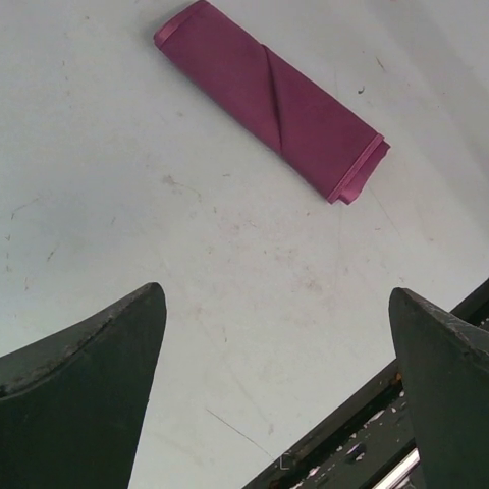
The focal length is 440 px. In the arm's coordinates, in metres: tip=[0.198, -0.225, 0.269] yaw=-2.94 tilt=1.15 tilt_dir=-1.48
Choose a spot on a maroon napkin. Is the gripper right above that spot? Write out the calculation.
Maroon napkin: pixel (313, 131)
Spot straight below the gripper: (209, 337)
Error right in the image ≈ 0.095 m
Error up in the image ≈ 0.204 m
Image right, in the arm's axes = (cos(yaw), sin(yaw)) = (cos(-2.94), sin(-2.94)) = (-0.980, -0.200)
Image up, in the arm's axes = (-sin(yaw), cos(yaw)) = (0.200, -0.980)
Move = error right * image right + error up * image up = 0.095 * (-0.980, -0.200) + 0.204 * (0.200, -0.980) = (-0.052, -0.219) m
Target = tip + move = (0.198, -0.225) + (-0.052, -0.219) = (0.146, -0.444) m
Distance to move = sqrt((-0.052)^2 + (-0.219)^2) = 0.225 m
Lined up (within 0.02 m)? 0.225 >= 0.02, so no
